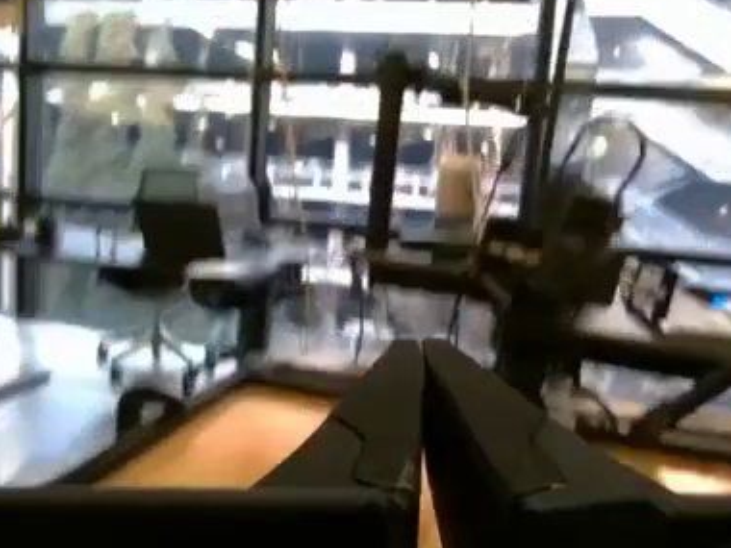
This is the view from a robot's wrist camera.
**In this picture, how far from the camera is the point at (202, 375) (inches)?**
Roughly 133.8 inches from the viewpoint.

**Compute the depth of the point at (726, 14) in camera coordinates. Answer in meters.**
2.917 meters.

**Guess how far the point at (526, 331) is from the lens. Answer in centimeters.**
The camera is 75.3 centimeters from the point at (526, 331).

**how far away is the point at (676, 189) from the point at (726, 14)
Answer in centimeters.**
Approximately 84.8 centimeters.

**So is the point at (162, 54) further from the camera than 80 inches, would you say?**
yes

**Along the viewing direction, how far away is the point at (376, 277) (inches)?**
Depth: 48.0 inches.

